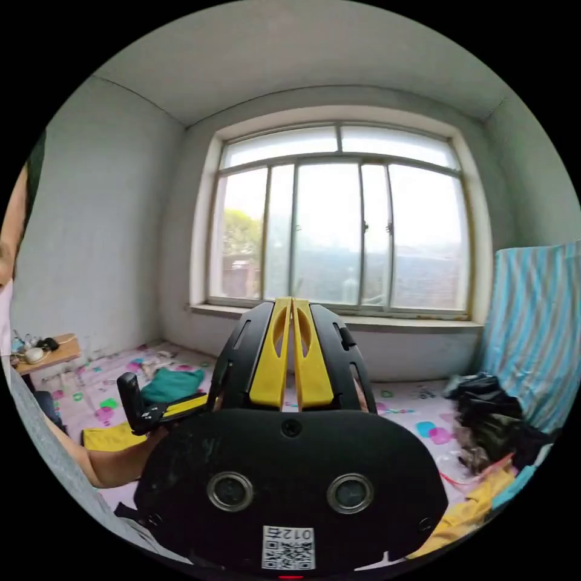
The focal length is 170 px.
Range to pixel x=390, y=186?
About 88.1 centimetres
